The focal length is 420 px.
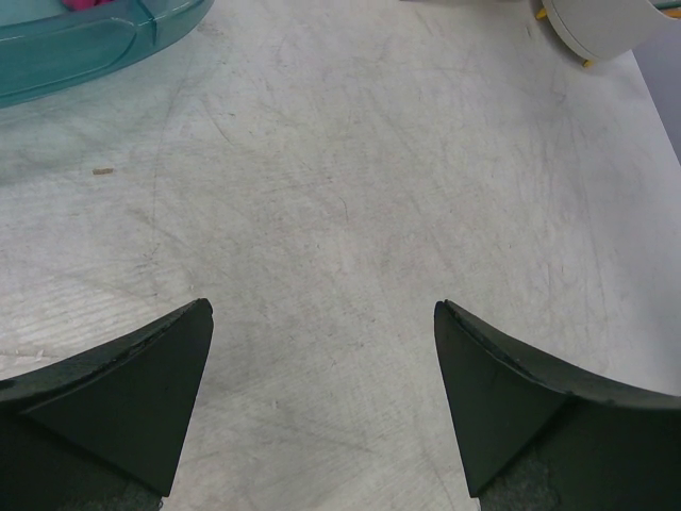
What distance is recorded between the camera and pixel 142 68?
26.3cm

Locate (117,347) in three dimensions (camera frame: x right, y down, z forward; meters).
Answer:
(-0.052, 0.020, 0.098)

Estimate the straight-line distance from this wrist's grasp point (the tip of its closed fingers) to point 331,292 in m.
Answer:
0.14

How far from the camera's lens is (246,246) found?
10.59 inches

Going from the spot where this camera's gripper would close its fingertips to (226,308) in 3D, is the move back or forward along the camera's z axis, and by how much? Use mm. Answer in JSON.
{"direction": "forward", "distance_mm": 105}

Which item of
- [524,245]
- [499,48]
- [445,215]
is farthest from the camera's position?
[499,48]

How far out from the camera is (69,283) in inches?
8.65

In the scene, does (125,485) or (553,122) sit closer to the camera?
(125,485)

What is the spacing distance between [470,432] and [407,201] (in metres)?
0.25

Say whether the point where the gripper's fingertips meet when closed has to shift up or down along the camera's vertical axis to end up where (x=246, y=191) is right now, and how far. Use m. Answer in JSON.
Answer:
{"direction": "up", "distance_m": 0.063}

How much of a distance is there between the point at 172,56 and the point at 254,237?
0.13m

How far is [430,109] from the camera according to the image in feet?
1.23

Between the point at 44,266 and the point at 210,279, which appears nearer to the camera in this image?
the point at 44,266

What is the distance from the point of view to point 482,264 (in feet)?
1.19

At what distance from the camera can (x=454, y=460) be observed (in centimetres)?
30.5

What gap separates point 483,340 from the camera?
0.340 ft

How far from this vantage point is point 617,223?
0.48 m

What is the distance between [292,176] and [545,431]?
0.825ft

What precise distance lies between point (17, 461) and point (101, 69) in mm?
181

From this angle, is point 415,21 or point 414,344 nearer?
point 414,344

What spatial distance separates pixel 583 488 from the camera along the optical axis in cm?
6.3

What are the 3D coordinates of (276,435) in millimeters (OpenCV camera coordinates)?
(-37, 106, 251)

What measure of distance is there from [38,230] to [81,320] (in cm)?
5.3

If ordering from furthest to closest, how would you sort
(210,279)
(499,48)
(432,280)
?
(499,48), (432,280), (210,279)

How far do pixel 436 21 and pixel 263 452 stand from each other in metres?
0.41

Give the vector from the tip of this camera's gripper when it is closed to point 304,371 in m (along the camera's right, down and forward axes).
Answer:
(-0.016, 0.054, 0.119)

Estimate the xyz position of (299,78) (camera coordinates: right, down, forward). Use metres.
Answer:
(-0.030, -0.139, 0.318)
